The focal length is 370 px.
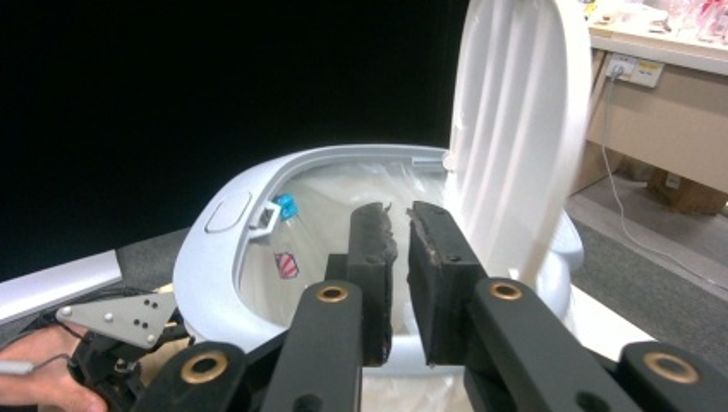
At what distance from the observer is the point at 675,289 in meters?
1.34

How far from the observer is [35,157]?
1.01 metres

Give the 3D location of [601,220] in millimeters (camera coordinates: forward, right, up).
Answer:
(1659, 1066, -67)

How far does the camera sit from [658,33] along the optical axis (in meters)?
1.31

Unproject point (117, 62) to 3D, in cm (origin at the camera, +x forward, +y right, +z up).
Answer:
(97.8, -64.9, 37.8)

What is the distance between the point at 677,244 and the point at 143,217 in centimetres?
207.8

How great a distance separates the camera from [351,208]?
0.32m

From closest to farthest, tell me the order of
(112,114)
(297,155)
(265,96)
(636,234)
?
1. (297,155)
2. (112,114)
3. (265,96)
4. (636,234)

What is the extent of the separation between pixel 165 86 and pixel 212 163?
0.30 meters

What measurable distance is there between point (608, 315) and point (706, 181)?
1243mm

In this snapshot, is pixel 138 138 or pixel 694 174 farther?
pixel 694 174

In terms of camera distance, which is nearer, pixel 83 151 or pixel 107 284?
pixel 83 151

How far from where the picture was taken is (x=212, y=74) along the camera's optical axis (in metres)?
1.10

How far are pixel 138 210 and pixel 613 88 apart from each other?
5.905ft

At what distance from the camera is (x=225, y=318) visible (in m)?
0.16

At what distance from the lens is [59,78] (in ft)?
3.08

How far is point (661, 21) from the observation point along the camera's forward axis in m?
1.34
